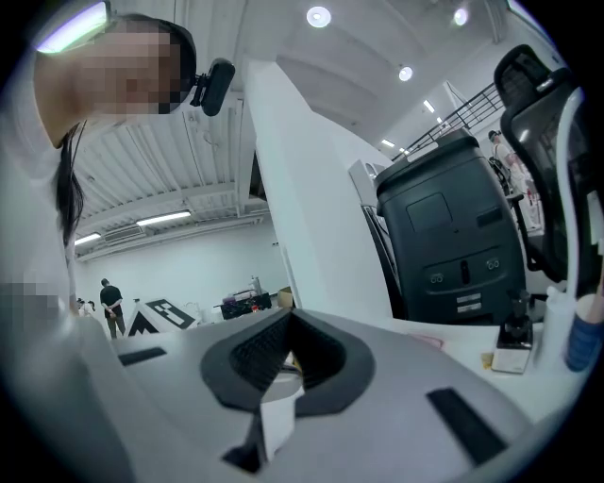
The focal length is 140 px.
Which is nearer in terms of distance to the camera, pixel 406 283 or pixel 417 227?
pixel 417 227

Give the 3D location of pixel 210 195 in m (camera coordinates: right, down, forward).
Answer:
(-1.645, -0.855, 2.394)

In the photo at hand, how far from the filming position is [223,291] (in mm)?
3308

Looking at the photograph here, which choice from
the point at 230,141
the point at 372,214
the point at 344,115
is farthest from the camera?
the point at 344,115

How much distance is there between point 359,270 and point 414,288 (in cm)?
33.2

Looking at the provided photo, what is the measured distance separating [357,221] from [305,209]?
0.186 metres

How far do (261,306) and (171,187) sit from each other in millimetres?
2569

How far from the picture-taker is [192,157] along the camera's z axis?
160.4cm

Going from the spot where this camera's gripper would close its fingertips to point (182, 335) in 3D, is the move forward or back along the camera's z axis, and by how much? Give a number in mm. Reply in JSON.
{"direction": "back", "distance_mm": 49}

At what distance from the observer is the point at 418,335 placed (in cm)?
25.3

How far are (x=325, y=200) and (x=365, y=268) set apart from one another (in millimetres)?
244

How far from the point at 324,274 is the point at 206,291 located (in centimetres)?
389.1

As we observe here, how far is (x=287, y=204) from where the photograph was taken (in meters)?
0.453

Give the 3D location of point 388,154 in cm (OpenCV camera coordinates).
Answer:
(348.9, -335.4, 447.8)

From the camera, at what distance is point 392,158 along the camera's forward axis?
4496mm

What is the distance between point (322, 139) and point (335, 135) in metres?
2.060

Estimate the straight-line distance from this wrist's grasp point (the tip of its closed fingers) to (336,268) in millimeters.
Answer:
292

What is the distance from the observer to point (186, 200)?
2100 millimetres

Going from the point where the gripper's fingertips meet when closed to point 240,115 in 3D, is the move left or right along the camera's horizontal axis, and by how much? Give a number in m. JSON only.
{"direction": "left", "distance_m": 0.590}

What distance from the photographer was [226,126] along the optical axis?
1.376 meters

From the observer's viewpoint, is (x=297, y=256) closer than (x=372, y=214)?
Yes

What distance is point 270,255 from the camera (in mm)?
3885

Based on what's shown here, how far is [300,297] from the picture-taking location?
0.511 m

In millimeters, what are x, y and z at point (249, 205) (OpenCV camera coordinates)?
(-1136, -840, 3206)

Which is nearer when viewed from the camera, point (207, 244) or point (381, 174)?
point (381, 174)

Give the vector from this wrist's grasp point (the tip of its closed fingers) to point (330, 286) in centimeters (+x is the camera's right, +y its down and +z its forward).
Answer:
(9.2, 6.5, 25.0)

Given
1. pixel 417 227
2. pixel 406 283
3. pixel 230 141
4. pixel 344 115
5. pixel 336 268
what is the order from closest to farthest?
pixel 336 268 < pixel 417 227 < pixel 406 283 < pixel 230 141 < pixel 344 115
